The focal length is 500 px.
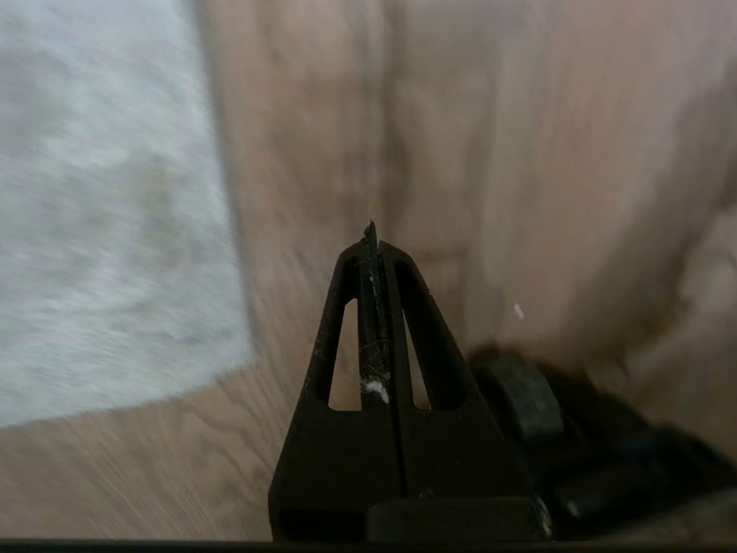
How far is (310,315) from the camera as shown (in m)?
0.495

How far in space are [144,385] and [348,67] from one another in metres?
0.322

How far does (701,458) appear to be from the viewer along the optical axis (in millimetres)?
481

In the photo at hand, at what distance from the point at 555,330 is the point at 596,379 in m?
0.170

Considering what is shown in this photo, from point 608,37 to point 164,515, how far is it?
2.311 ft

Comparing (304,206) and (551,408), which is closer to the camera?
(304,206)

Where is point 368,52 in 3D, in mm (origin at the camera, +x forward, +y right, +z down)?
(368, -1, -164)

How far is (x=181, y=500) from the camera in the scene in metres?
0.602

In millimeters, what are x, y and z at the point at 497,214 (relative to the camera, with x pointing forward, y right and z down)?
(508, 128, -61)

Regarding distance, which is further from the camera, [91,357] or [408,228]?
[408,228]

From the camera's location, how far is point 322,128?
1.276 ft

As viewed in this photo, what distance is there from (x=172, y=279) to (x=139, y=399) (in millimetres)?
130

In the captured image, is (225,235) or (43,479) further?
(43,479)

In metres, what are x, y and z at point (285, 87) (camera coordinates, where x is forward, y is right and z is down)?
(0.360, -0.061, -0.137)

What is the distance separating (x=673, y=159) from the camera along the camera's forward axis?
1.813 feet

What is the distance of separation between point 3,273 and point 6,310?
0.035 metres

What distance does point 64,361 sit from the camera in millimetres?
402

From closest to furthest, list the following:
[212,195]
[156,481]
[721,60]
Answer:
1. [212,195]
2. [721,60]
3. [156,481]

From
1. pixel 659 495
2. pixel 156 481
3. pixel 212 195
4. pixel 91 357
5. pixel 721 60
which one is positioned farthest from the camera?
pixel 156 481

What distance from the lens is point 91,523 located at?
56.5 cm

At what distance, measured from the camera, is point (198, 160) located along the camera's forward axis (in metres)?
0.352

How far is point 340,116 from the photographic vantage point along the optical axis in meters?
0.389

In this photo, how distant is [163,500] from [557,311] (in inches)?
21.35
